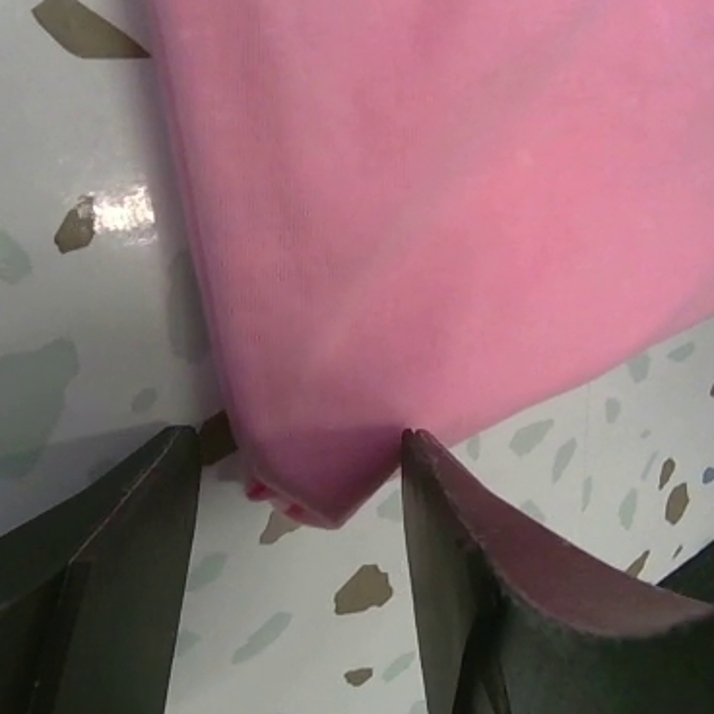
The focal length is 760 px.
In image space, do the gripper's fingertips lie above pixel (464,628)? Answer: Yep.
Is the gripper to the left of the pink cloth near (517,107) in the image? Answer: Yep.
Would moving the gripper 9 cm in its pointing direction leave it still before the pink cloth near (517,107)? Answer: Nope.
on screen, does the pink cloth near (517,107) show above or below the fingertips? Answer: Above.
